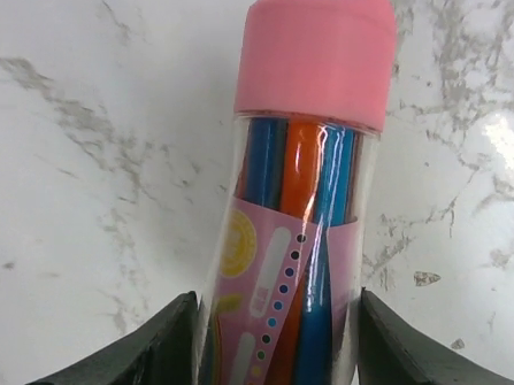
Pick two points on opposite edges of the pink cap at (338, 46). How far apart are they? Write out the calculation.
Real size ≈ 4.1 cm
Opposite edges: (244, 34), (394, 54)
Apparent size = √((394 - 244)² + (54 - 34)²) = 151 px
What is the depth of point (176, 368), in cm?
11.6
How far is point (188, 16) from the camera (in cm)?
18.6
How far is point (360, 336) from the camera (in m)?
0.138
